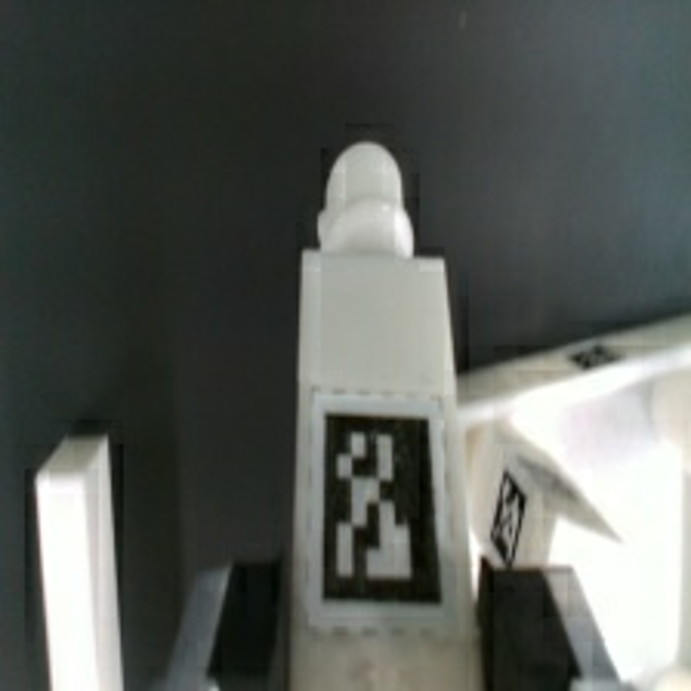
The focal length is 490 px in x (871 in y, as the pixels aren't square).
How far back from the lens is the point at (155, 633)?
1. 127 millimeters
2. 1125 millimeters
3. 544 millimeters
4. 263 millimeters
4
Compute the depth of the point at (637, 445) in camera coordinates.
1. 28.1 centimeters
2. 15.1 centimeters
1
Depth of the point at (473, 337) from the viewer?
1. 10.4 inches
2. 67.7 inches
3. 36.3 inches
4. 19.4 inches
1
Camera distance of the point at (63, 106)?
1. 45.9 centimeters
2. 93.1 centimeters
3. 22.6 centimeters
3
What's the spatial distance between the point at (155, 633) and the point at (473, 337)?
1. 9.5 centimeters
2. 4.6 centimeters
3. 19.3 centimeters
3
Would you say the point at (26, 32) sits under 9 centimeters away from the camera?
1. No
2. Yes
1
